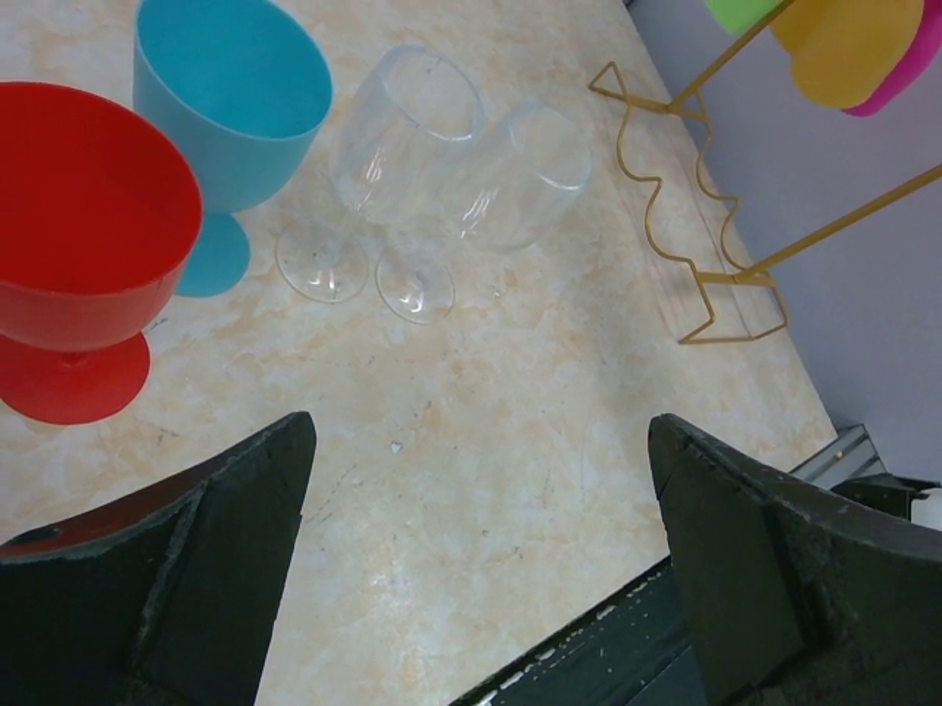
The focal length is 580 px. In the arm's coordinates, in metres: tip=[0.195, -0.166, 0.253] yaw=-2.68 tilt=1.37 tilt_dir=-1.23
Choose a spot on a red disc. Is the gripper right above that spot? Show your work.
Red disc: pixel (53, 389)
Going straight down, the gripper lands at: (277, 546)
Offset right in the picture ≈ -0.131 m
Offset up in the picture ≈ 0.069 m
Picture right, in the arm's axes = (cos(yaw), sin(yaw)) = (cos(-2.68), sin(-2.68)) = (-0.895, -0.445)
Picture up, in the arm's axes = (-sin(yaw), cos(yaw)) = (0.445, -0.895)
Move = offset right * picture right + offset up * picture up = -0.131 * (-0.895, -0.445) + 0.069 * (0.445, -0.895) = (0.148, -0.003) m
Goal = tip + move = (0.195, -0.166) + (0.148, -0.003) = (0.343, -0.169) m
Length of the move = sqrt(0.148^2 + (-0.003)^2) = 0.148 m
Lined up (within 0.02 m)? 0.148 >= 0.02, so no
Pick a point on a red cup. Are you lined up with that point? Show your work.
Red cup: pixel (99, 191)
Going straight down, the gripper lands at: (277, 546)
Offset right in the picture ≈ -0.119 m
Offset up in the picture ≈ 0.114 m
Picture right, in the arm's axes = (cos(yaw), sin(yaw)) = (cos(-2.68), sin(-2.68)) = (-0.895, -0.445)
Picture up, in the arm's axes = (-sin(yaw), cos(yaw)) = (0.445, -0.895)
Move = offset right * picture right + offset up * picture up = -0.119 * (-0.895, -0.445) + 0.114 * (0.445, -0.895) = (0.157, -0.049) m
Goal = tip + move = (0.195, -0.166) + (0.157, -0.049) = (0.352, -0.215) m
Length of the move = sqrt(0.157^2 + (-0.049)^2) = 0.164 m
Lined up (within 0.02 m)? 0.164 >= 0.02, so no
